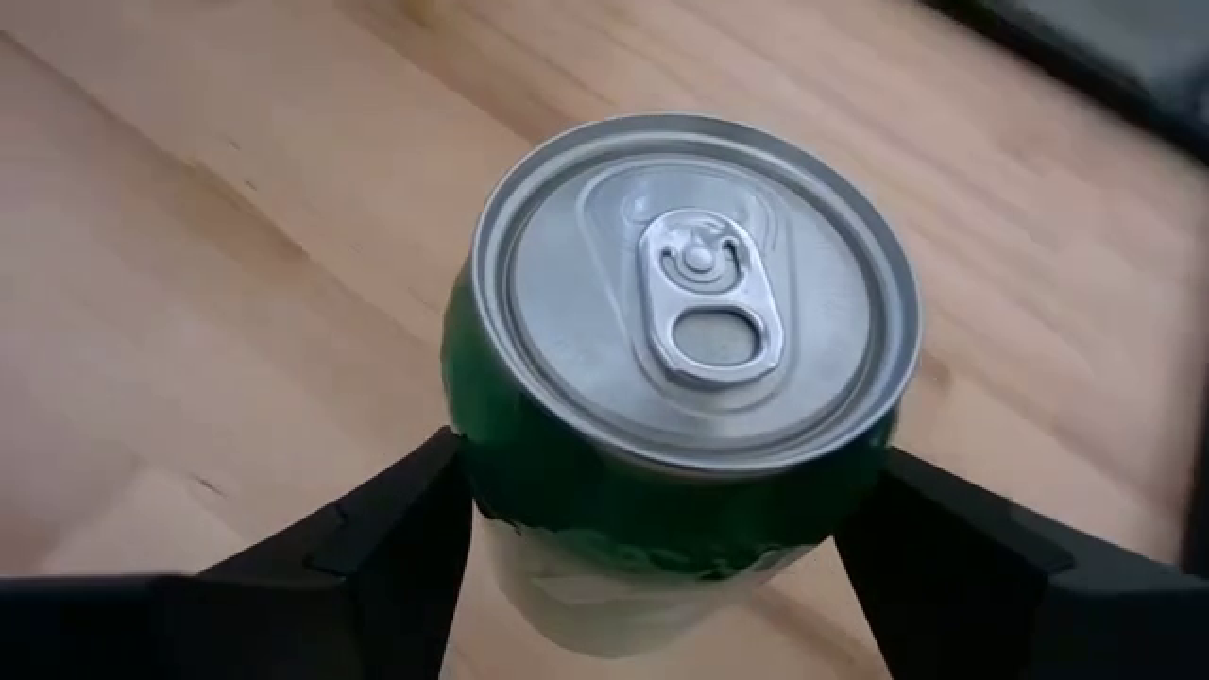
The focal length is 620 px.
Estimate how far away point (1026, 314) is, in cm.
30.9
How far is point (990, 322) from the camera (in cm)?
30.3
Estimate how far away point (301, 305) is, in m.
0.246
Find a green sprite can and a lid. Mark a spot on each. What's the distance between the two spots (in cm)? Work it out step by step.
Green sprite can: at (682, 342), depth: about 7.4 cm
Lid: at (699, 295), depth: about 7.6 cm
Offset across the image: about 0.6 cm
Depth offset = 7.6 - 7.4 = 0.2 cm
Straight-line distance = sqrt(offset across the image^2 + depth offset^2) = sqrt(0.6^2 + 0.2^2) = 0.6 cm
